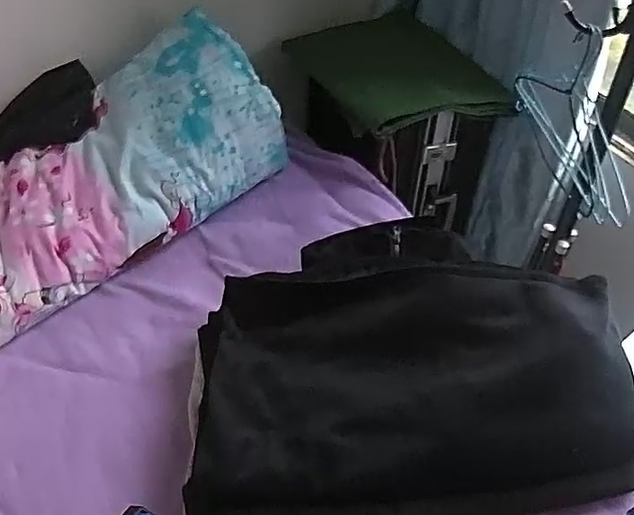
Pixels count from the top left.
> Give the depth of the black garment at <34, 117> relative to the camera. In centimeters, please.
~98.9 cm
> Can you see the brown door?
no
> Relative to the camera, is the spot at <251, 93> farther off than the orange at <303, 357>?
orange not found
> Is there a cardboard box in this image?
no
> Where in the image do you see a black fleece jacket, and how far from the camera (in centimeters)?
<412, 389>, 62.2 cm
